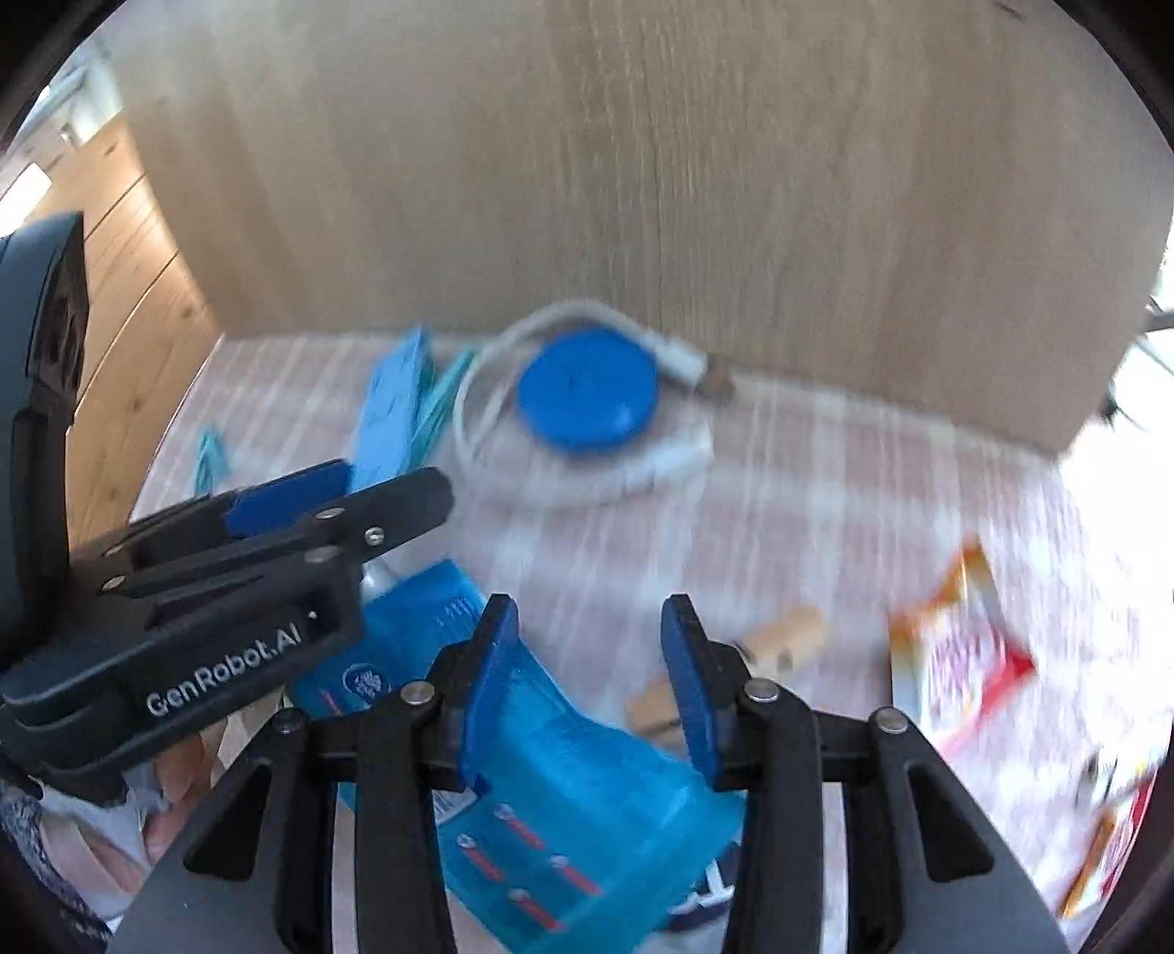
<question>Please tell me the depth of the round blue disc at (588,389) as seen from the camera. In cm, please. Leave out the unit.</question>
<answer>15</answer>
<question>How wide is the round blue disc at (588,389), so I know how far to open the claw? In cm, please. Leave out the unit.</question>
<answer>5</answer>
